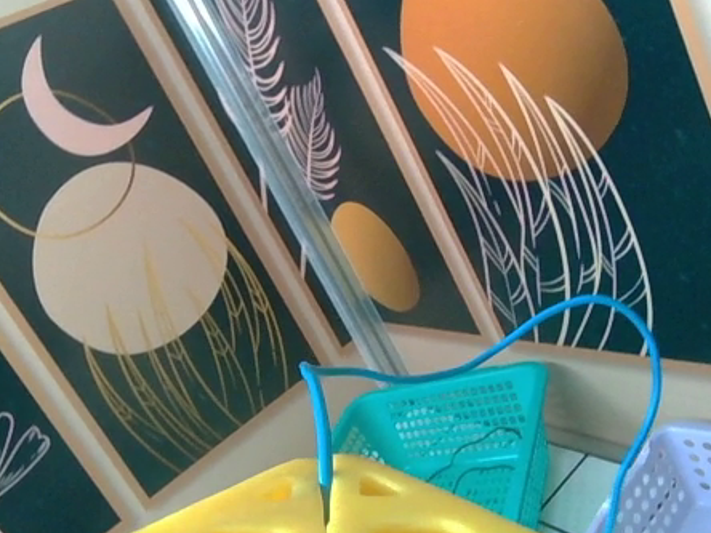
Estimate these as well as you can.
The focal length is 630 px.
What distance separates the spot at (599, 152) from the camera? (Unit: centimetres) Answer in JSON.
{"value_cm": 52.7}
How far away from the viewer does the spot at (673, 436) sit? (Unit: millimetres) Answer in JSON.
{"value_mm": 561}
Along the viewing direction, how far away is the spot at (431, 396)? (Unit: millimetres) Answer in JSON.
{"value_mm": 773}
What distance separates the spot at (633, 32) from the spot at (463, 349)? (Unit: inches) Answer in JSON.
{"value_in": 19.1}
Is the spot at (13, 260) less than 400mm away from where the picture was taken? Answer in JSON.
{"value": false}
